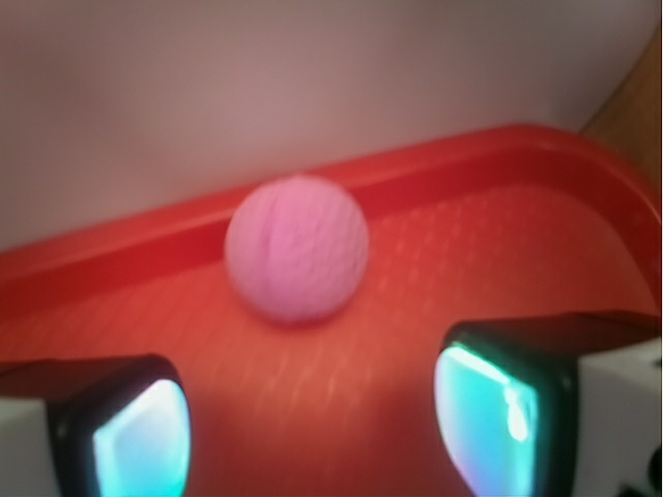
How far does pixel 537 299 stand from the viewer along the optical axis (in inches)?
4.37
